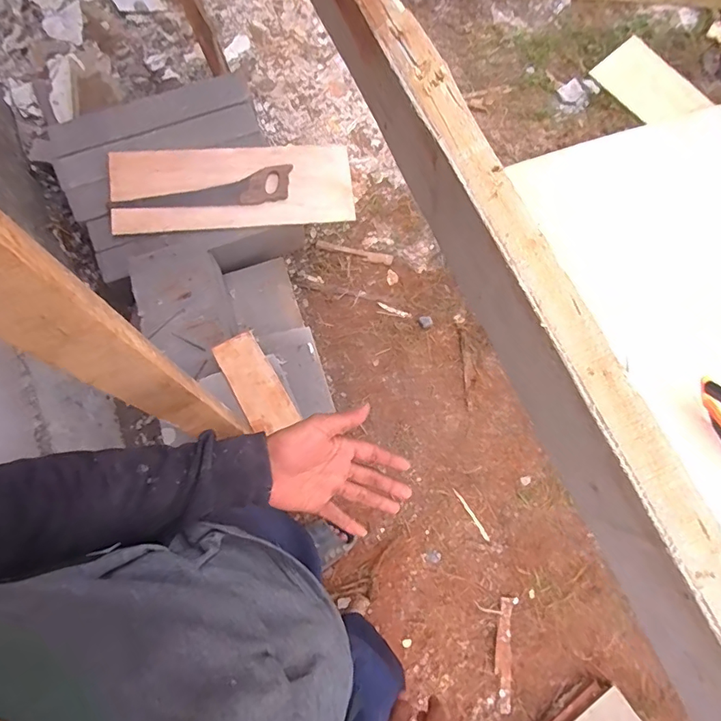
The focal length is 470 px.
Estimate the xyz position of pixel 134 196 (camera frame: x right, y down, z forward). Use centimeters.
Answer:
(-64.6, -46.8, 134.0)

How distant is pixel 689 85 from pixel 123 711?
7.261ft

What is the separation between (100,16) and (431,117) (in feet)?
5.291

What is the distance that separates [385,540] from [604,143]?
55.12 inches

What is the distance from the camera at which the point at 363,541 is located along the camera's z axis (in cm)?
129.1

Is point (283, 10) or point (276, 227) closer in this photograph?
point (276, 227)

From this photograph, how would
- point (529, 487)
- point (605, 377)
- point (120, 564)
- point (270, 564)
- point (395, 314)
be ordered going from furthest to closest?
1. point (395, 314)
2. point (529, 487)
3. point (605, 377)
4. point (270, 564)
5. point (120, 564)

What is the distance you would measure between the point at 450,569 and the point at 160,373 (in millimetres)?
1043

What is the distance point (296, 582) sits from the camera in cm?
48.3

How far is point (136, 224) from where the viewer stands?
133.4cm

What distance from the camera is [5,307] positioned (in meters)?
0.307

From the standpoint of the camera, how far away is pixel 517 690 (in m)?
1.183

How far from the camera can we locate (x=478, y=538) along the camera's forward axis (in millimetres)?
1306

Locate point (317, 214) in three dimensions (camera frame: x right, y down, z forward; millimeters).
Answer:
(-128, -438, 1399)

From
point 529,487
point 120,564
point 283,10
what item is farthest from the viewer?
point 283,10

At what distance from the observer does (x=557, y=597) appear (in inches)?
49.00

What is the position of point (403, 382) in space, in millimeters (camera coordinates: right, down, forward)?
(130, 66, 1425)

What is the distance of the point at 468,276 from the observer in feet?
2.557

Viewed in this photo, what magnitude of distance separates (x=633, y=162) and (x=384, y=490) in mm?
1603

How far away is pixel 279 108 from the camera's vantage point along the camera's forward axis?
1611 millimetres

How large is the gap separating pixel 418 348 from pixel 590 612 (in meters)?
0.849

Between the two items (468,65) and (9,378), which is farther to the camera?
(468,65)

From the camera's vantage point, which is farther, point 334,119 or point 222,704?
point 334,119
